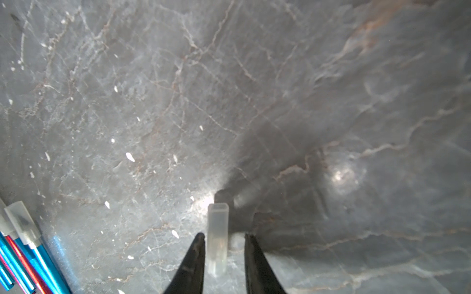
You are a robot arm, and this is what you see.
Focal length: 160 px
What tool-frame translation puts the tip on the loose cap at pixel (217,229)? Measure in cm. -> left: 0.6cm, up: 0.3cm and forward: 0.5cm
